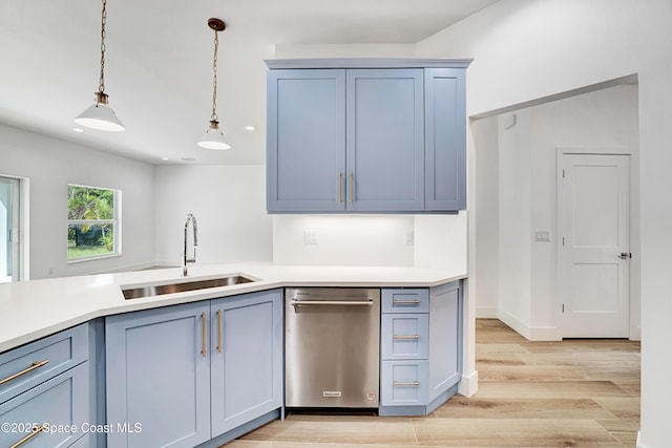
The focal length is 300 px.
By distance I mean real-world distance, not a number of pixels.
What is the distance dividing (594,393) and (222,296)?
110 inches

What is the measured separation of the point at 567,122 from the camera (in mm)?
3275

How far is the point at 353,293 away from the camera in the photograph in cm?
195

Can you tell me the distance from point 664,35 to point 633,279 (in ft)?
9.11

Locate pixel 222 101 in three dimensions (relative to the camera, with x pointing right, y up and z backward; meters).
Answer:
(-1.42, 1.53, -3.76)

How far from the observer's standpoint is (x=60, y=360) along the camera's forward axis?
1.14 m

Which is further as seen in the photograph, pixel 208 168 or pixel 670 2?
pixel 208 168

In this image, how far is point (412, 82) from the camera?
215 cm

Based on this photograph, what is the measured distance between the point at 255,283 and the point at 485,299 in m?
3.37

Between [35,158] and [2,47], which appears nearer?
[2,47]

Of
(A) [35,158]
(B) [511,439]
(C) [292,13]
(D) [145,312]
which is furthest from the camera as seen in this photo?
(A) [35,158]

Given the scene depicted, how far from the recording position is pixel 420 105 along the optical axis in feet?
7.07

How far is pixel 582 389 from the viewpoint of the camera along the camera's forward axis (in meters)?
2.34

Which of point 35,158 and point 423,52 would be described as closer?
point 423,52

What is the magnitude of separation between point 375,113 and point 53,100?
4.16 meters

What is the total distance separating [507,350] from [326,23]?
3.41 metres

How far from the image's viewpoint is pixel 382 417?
78.2 inches

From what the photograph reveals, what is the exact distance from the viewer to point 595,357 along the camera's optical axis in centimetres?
287

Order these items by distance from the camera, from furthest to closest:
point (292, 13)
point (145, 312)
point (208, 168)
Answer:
point (208, 168), point (292, 13), point (145, 312)

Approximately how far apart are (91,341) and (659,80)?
9.57ft

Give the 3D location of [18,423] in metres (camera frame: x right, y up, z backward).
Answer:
(-1.06, -0.67, -1.01)

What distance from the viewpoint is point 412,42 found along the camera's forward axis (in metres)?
2.55

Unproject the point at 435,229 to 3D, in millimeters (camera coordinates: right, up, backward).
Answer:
(823, -44, -2504)
